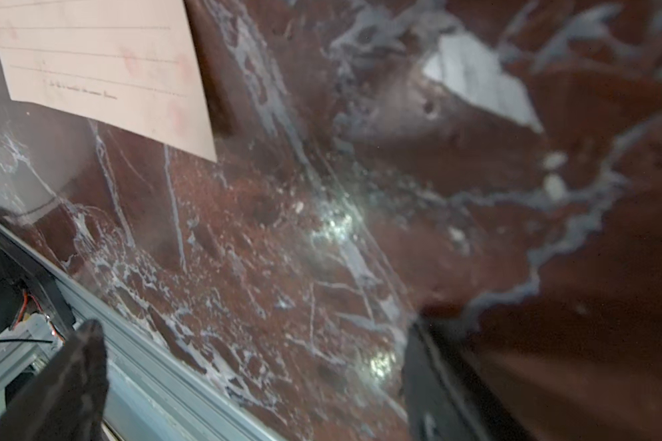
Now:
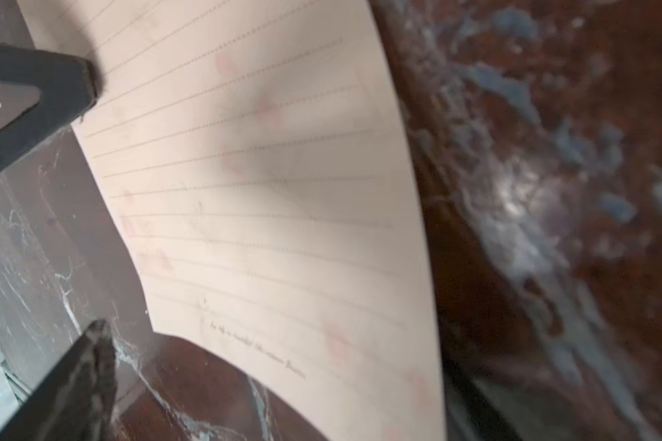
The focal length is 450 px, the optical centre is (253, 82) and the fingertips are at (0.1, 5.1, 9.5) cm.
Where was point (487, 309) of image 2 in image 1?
[226, 85]
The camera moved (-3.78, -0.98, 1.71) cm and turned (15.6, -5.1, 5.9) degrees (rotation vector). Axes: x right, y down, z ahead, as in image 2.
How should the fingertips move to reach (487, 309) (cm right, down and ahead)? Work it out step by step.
In image 1: (226, 85)
Lens distortion: small
Without the rotation = (226, 85) rotated by (-15.6, 5.1, -5.9) degrees = (273, 211)
Shift in x = 273 - 487 = -214 px
Pixels from centre = 273 - 253 = 20 px
Depth = (focal length · move right - pixels from centre · move ahead) / shift = (450 · (-3.78) - 20 · 1.71) / (-214) = (-1701 - 34.2) / (-214) = -1735.2 / (-214) = 8.1 cm
Right of the camera ≈ 4.2 cm
Down from the camera ≈ 3.8 cm
From the fingertips = (right, down, depth) - fingertips = (4.2, 3.8, 8.1) - (0.1, 5.1, 9.5) = (4.1, -1.3, -1.4) cm
Between the fingers? maybe
